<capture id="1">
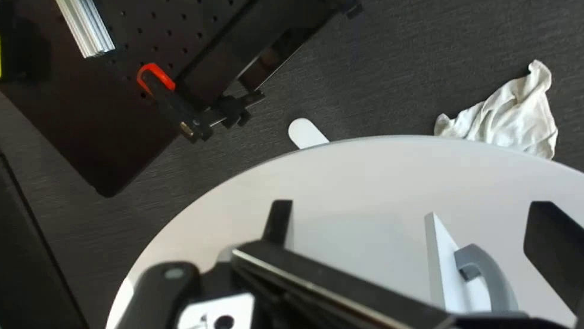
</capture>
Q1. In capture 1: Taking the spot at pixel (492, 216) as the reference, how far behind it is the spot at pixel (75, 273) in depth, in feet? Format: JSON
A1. {"answer_ft": 4.4}

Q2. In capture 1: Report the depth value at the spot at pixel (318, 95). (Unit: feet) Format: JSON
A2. {"answer_ft": 4.5}

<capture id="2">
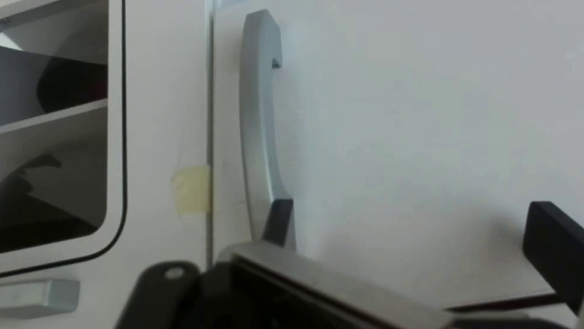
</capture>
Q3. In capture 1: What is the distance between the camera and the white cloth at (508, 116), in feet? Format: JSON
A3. {"answer_ft": 4.0}

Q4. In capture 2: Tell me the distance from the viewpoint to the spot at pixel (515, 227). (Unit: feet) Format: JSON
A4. {"answer_ft": 0.5}

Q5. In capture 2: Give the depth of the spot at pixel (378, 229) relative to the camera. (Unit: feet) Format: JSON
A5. {"answer_ft": 0.6}

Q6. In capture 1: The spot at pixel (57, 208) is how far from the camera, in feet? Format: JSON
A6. {"answer_ft": 5.9}

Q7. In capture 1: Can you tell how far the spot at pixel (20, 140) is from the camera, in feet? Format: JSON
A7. {"answer_ft": 5.7}

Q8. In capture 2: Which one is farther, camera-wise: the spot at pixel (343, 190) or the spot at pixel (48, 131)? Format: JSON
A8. {"answer": "spot at pixel (48, 131)"}

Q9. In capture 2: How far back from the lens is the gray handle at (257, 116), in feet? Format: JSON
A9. {"answer_ft": 0.6}

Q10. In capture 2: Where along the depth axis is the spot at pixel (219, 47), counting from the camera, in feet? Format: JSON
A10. {"answer_ft": 0.8}

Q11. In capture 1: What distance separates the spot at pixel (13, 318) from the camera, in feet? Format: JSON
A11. {"answer_ft": 6.7}

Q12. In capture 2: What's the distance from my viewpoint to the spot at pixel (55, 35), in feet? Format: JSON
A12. {"answer_ft": 1.2}

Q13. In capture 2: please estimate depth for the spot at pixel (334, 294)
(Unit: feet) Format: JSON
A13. {"answer_ft": 0.3}

